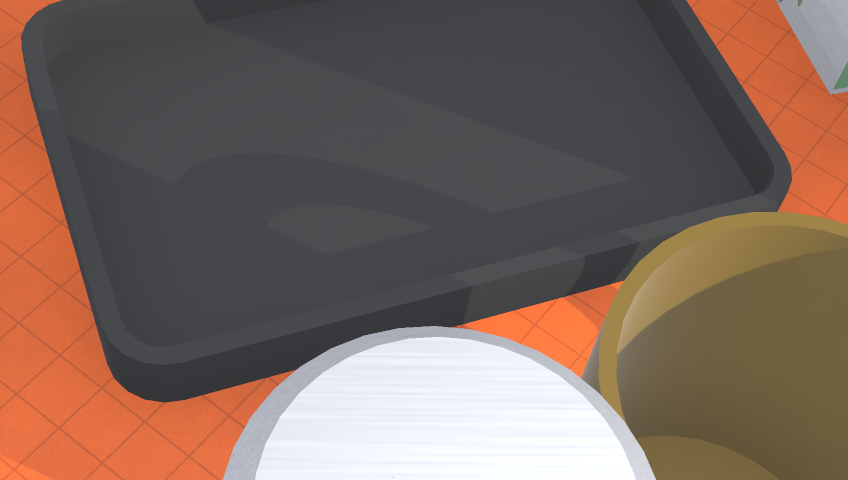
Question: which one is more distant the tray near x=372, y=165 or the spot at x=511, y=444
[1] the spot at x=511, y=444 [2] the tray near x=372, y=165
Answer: [2]

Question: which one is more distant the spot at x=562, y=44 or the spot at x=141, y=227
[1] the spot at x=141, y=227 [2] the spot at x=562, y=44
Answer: [2]

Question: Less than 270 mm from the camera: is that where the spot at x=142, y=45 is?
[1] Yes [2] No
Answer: [2]

